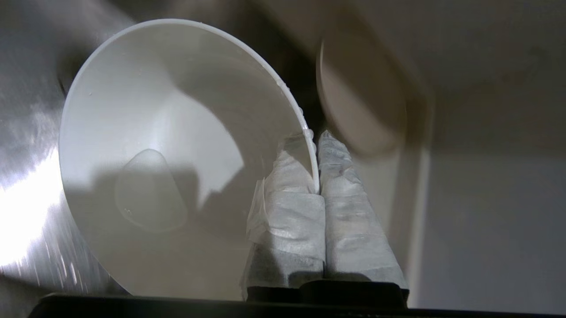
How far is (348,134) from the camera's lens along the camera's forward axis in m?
0.39

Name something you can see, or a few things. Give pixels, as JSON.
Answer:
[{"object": "white bowl", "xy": [176, 154]}]
